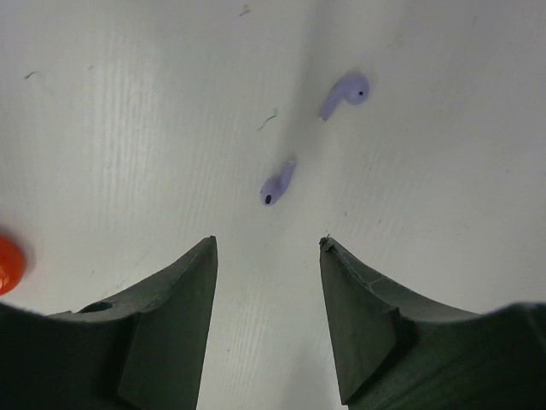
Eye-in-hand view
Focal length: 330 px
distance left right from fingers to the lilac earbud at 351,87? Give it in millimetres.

48 millimetres right

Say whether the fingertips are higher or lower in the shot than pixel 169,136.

Lower

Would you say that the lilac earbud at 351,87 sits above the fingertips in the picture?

Yes

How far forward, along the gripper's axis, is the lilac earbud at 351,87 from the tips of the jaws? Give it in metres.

About 0.092 metres

